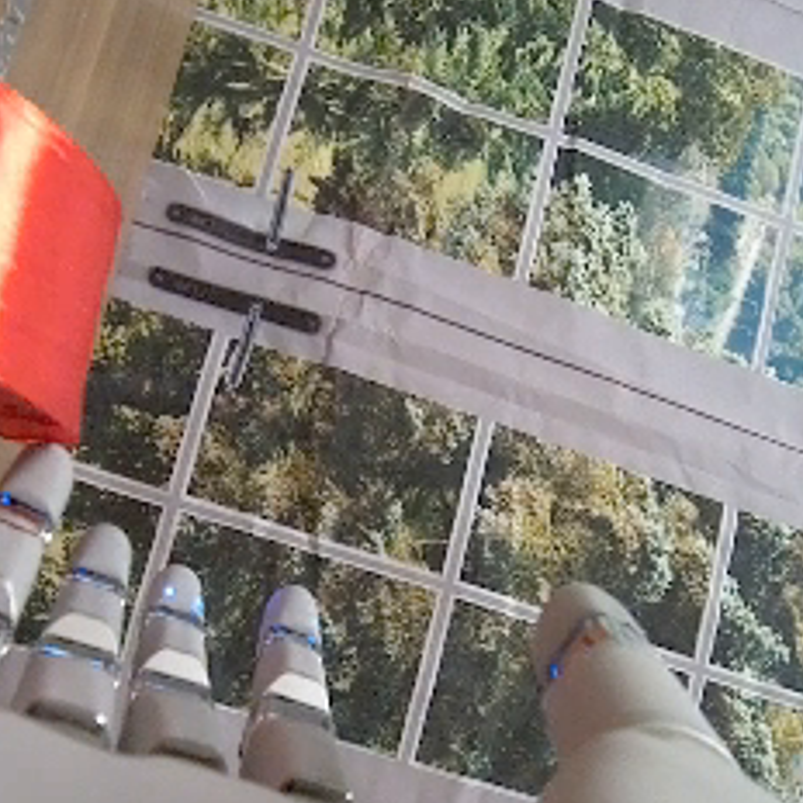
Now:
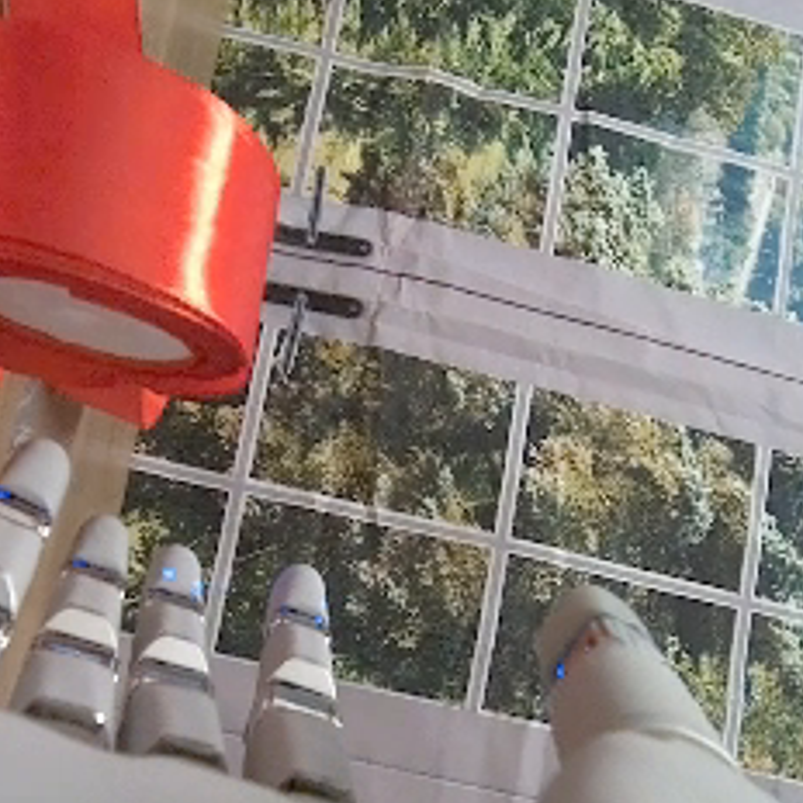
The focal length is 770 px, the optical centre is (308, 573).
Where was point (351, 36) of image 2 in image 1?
[332, 32]
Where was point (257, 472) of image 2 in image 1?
[195, 489]
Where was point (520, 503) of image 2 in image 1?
[472, 546]
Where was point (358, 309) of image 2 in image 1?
[316, 325]
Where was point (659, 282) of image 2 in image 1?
[636, 324]
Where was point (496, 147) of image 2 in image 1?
[476, 165]
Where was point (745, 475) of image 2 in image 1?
[710, 535]
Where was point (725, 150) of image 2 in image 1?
[714, 191]
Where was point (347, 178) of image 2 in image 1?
[316, 184]
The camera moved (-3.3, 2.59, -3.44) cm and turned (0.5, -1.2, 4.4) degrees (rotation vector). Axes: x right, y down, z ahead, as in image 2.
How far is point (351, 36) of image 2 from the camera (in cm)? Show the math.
Same point in image 1: (332, 32)
Lens distortion: small, but non-square pixels can throw off triangulation
Estimated depth ≈ 61.4 cm
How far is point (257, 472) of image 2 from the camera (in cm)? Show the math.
Same point in image 1: (195, 489)
Lens distortion: small
Without the rotation = (195, 489) rotated by (-0.5, 1.2, -4.4) degrees = (206, 504)
Parallax in x = 206 − 257 = -51 px
Pixels from centre = 206 − 308 = -102 px
Depth = (focal length × move right − pixels from centre × move ahead) ÷ parallax = (770 × (-3.3) − (-102) × (-3.44)) ÷ (-51) = (-2541 − 350.88) ÷ (-51) = -2891.88 ÷ (-51) = 56.7 cm
